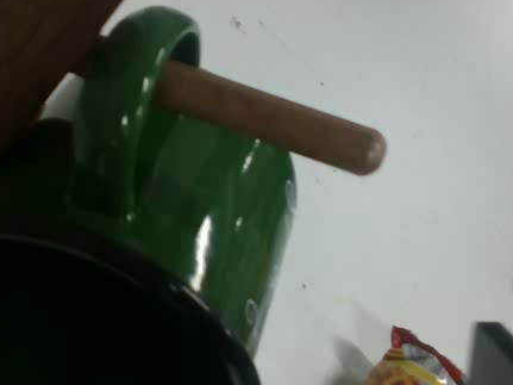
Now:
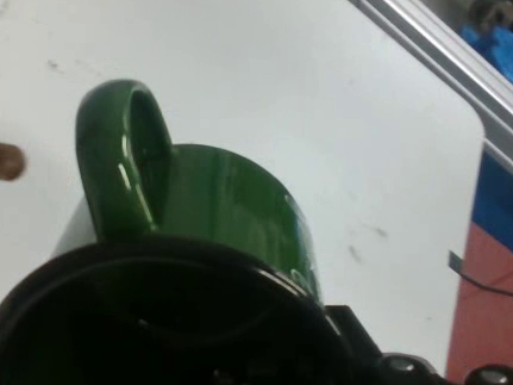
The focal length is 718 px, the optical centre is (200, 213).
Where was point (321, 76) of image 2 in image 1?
[498, 84]
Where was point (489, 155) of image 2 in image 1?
out of view
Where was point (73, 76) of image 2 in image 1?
[255, 39]
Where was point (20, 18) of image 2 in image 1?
out of view
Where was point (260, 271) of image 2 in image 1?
moved
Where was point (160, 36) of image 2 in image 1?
[344, 9]
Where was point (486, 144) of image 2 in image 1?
out of view
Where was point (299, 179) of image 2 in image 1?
[468, 194]
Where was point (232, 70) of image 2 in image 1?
[411, 61]
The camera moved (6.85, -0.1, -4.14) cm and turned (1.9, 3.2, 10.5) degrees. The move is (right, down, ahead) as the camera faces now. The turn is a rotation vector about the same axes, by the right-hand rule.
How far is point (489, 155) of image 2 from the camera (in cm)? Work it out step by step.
Match in image 1: out of view, so can't triangulate
Depth by eye ~ 89.7 cm
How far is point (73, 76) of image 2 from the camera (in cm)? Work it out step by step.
Match in image 1: (255, 39)
Lens distortion: small
With the camera's turn undone = (255, 39) rotated by (-1.9, -3.2, -10.5) degrees = (185, 61)
Parallax in x = 185 - 73 = 112 px
Pixels from centre = 185 - 200 = -15 px
Depth = (focal length * move right - pixels from centre * move ahead) / parallax = (718 * 6.85 - (-15) * (-4.14)) / 112 = (4918.3 - 62.1) / 112 = 4856.2 / 112 = 43.4 cm
